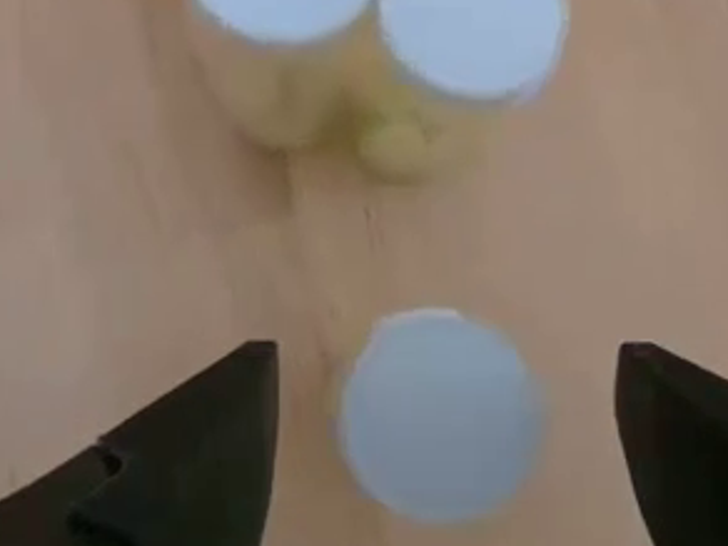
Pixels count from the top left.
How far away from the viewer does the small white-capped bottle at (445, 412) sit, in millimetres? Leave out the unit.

102

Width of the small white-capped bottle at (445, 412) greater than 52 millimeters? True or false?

False.

